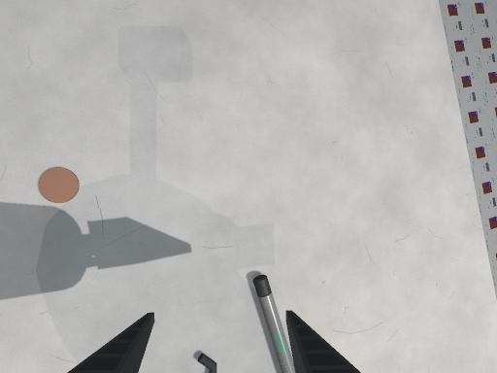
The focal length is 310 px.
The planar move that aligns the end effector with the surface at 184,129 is 2.9 cm left and 9.4 cm up.
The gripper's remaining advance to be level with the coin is 5.7 cm.
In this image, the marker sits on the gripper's right.
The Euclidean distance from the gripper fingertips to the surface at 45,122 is 16.8 cm.
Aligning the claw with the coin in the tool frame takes 10.8 cm left and 5.9 cm up.
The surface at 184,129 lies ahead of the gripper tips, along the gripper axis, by 8.8 cm.
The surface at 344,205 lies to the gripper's right.
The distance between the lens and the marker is 23.1 cm.
